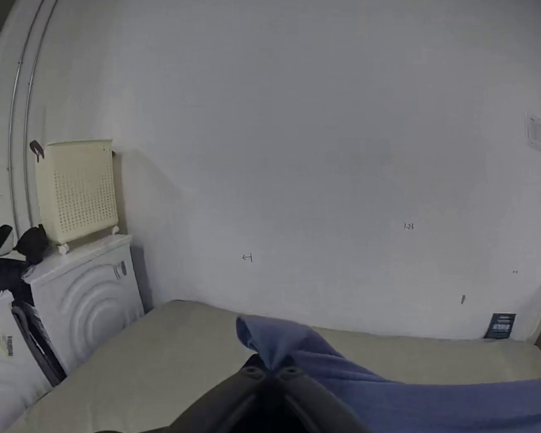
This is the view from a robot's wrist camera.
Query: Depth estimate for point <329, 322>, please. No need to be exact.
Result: Approximately 0.93 meters.
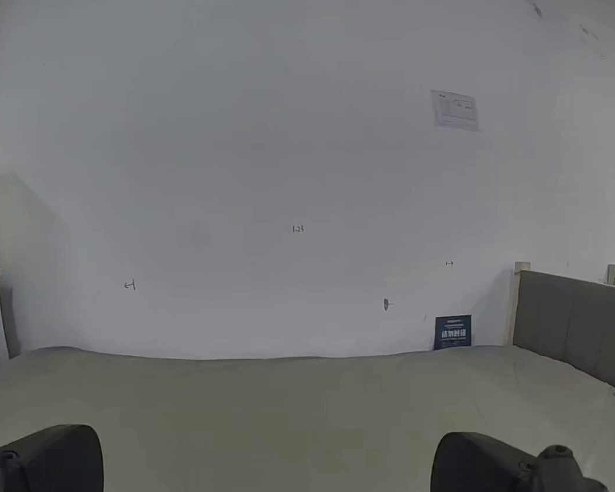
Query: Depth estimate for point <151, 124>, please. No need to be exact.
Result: Approximately 1.13 meters.
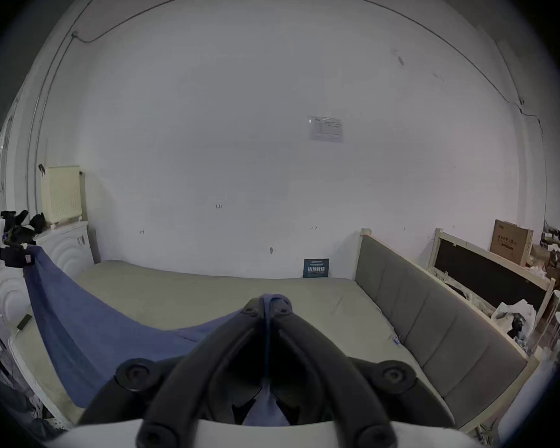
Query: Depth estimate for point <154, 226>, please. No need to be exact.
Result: Approximately 1.10 meters.
